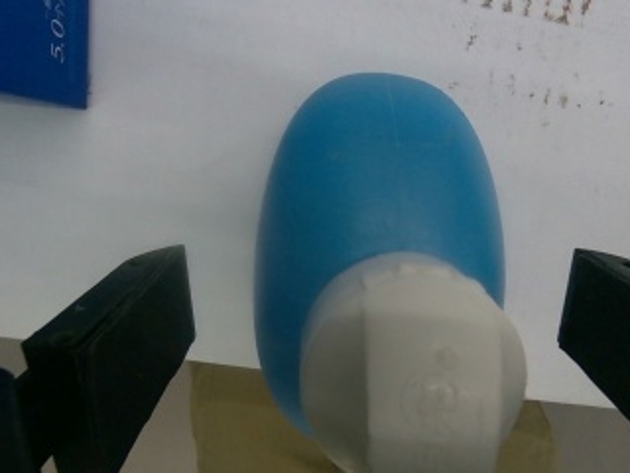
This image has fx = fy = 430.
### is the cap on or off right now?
on, closed

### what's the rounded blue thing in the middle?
It's a blue plastic bottle with a white cap.

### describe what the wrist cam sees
A blue bottle with a white cap sits between two black gripper fingers, over a white surface with brown specks at the upper right, with part of a dark blue item at the top left and brown material along the bottom.

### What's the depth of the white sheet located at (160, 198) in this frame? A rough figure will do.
Approx. 24 centimeters.

